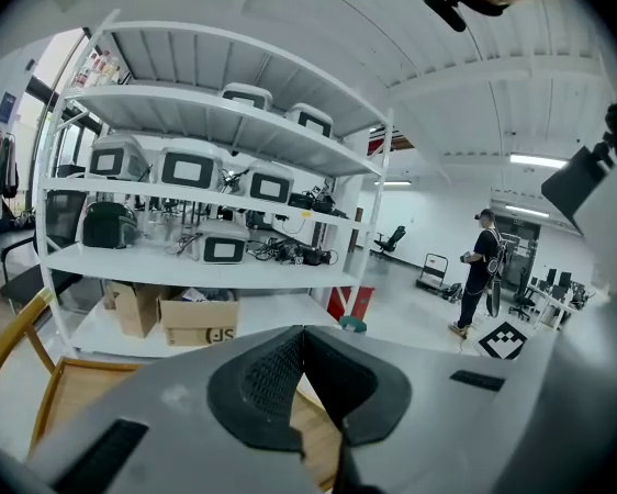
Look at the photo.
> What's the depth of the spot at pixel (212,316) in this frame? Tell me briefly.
Maybe 74.3 centimeters.
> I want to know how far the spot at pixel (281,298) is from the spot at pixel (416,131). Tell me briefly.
approx 304.0 centimeters
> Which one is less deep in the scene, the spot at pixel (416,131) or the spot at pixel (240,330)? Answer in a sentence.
That would be the spot at pixel (240,330).
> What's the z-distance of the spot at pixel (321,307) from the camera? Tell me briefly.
Approximately 152.2 centimeters.
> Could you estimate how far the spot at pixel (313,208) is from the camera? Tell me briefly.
Roughly 113.9 centimeters from the viewpoint.
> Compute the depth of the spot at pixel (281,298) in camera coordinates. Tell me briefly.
Maybe 153.7 centimeters.
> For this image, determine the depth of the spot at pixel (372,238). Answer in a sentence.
I'd say 118.4 centimeters.
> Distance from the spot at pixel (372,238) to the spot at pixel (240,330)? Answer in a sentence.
That's roughly 111.9 centimeters.
